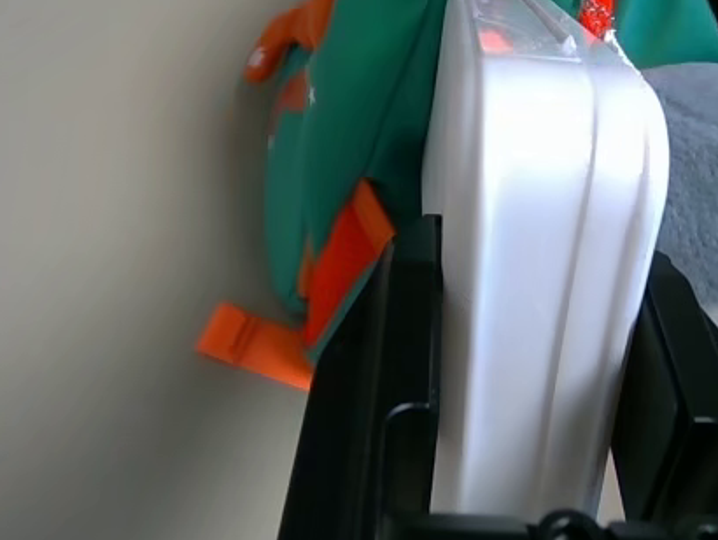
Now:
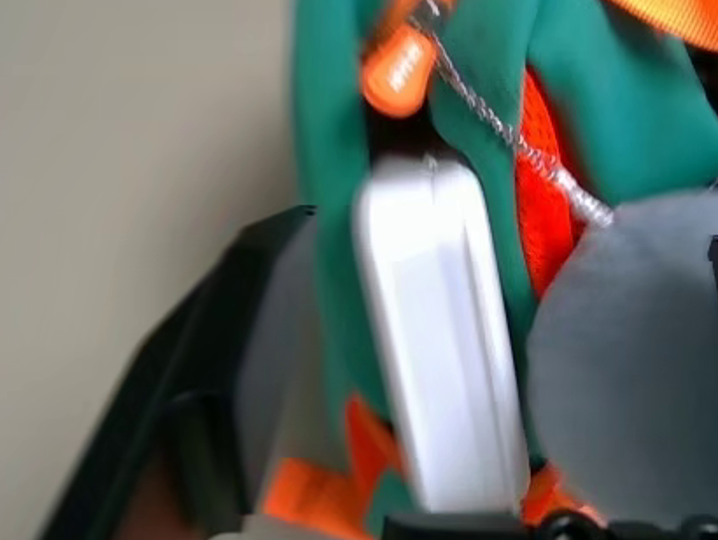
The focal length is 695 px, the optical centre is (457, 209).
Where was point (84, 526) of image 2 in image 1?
on the gripper
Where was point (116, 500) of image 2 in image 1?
on the gripper
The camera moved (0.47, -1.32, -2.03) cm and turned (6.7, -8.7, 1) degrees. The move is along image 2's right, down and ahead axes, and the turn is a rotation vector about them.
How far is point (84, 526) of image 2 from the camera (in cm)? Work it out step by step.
Same point in image 1: it moves with the camera, so can't triangulate
Estimated depth ≈ 6.5 cm
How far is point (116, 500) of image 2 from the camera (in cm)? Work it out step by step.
Same point in image 1: it moves with the camera, so can't triangulate
Estimated depth ≈ 6.7 cm
